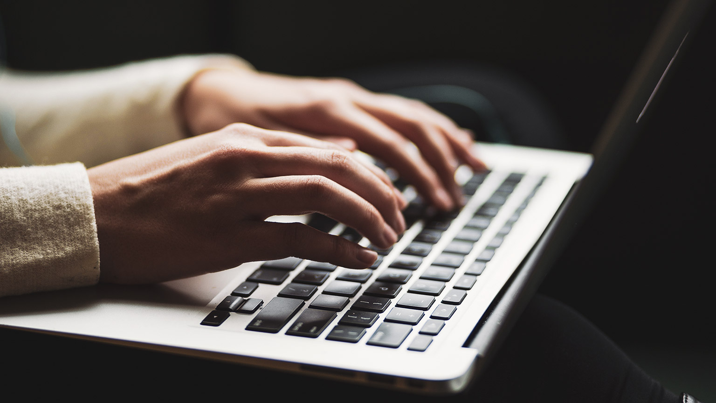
Determine the distance from the point at (351, 173) to the laptop keyboard located at (384, 283). Answer in cm. No need to be exact. Say it as you would aloud.
Answer:
Six centimetres.
Determine the distance from the point at (59, 314) to the point at (160, 119). Answer in cm. No need to be exact. Say it as you would aloud.
Answer:
Twenty-seven centimetres.
how much farther is the point at (86, 128) compared to the point at (59, 314)
Answer in cm. No need to be exact. Say it as you would aloud.
Answer:
Twenty-five centimetres.
Which is closer to the camera if you compare the point at (351, 173) and the point at (160, 119)?
Answer:
The point at (351, 173).
Depth estimate for the laptop keyboard, please. Answer in cm. No need to be exact. Say it as you would aloud.
Answer:
Forty-six centimetres.
